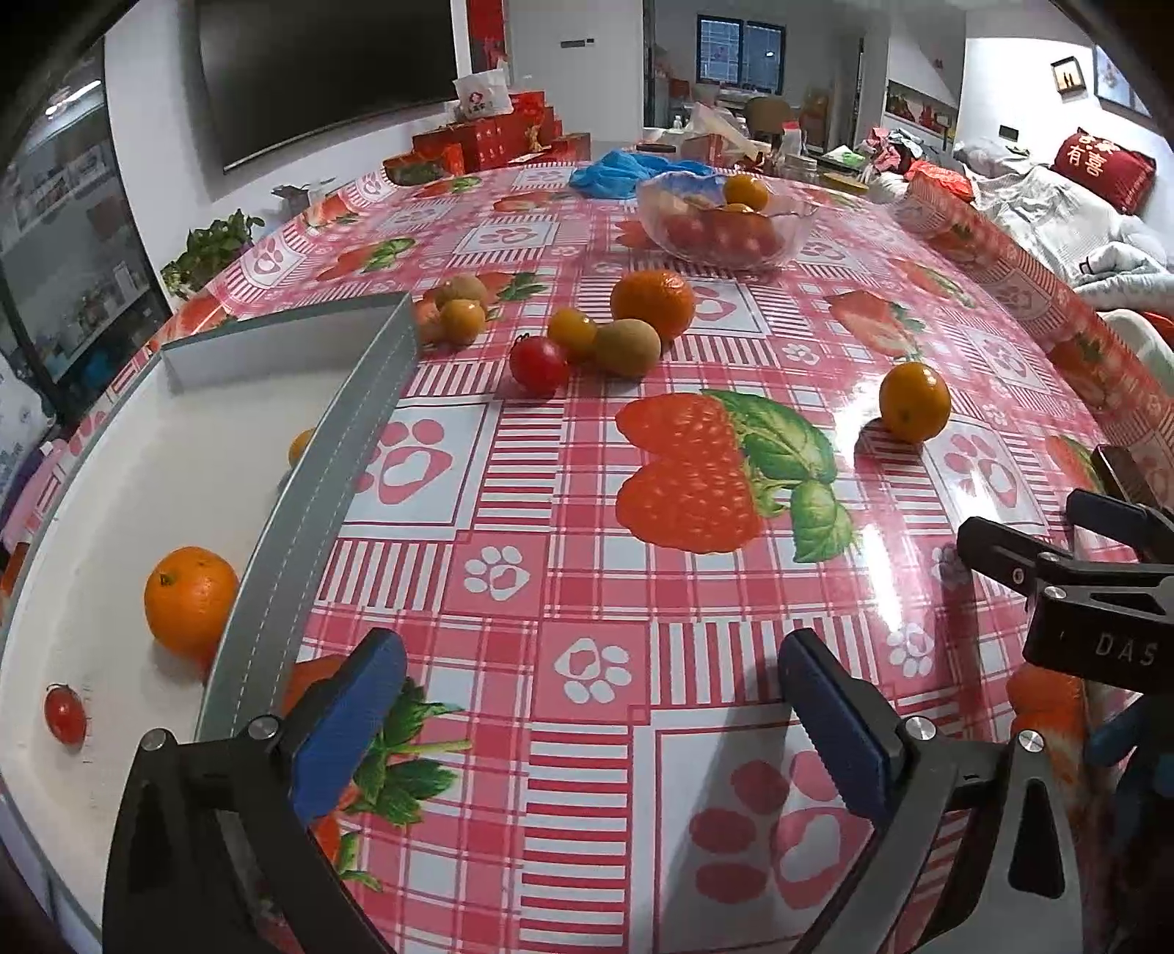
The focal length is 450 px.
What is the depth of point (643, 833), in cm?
8.7
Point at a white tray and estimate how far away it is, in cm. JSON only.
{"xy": [266, 392], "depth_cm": 19.7}
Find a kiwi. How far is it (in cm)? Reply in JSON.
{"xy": [625, 346], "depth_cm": 17.6}
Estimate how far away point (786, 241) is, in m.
0.231
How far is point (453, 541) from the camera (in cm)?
14.0
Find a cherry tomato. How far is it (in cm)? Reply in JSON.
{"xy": [540, 365], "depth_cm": 17.3}
